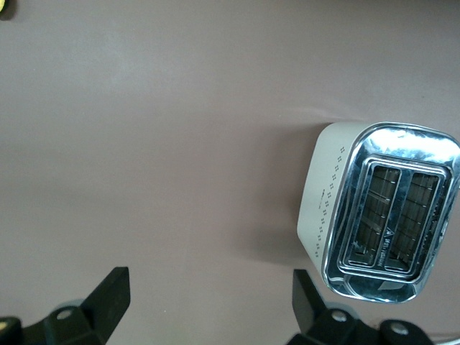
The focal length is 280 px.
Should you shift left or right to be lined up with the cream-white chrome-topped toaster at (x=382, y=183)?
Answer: Right
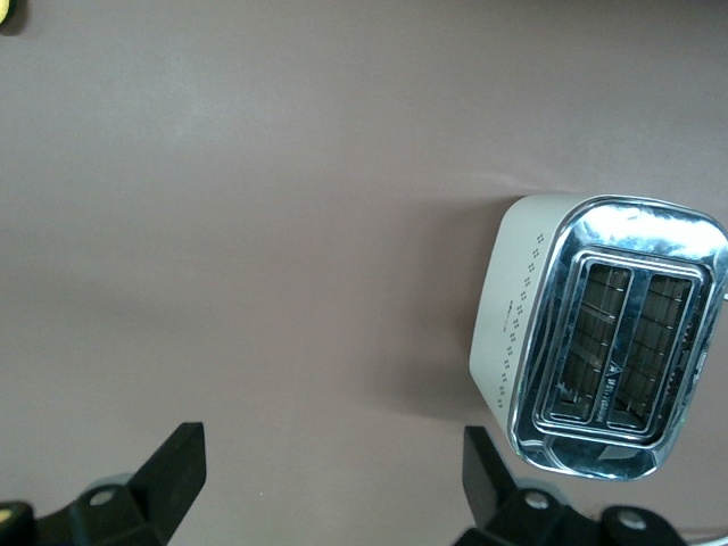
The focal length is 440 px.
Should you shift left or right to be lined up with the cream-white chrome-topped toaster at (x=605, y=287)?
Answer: Right
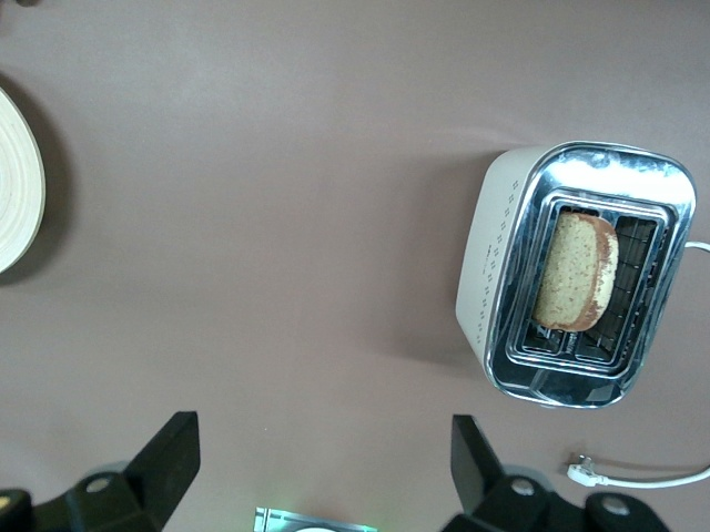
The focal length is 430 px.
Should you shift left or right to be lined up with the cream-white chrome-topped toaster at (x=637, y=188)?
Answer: Right
